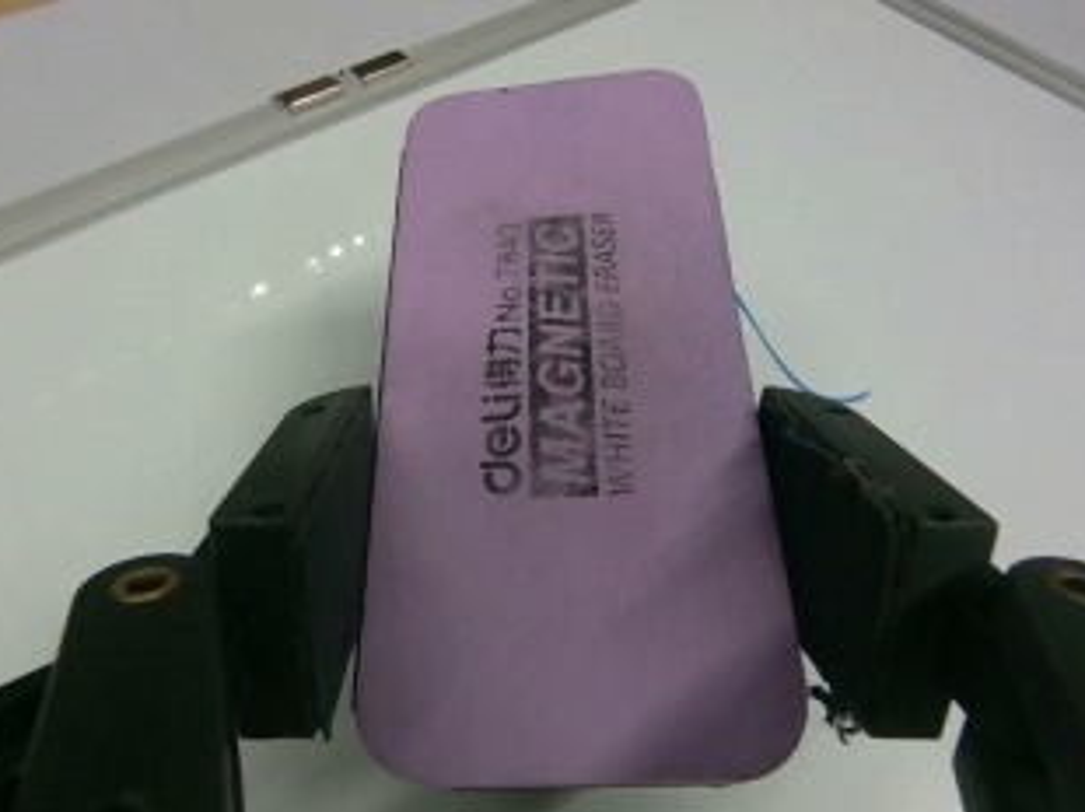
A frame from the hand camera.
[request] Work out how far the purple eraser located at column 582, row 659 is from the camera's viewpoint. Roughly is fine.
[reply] 8 centimeters
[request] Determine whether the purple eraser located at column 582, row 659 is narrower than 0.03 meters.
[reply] no
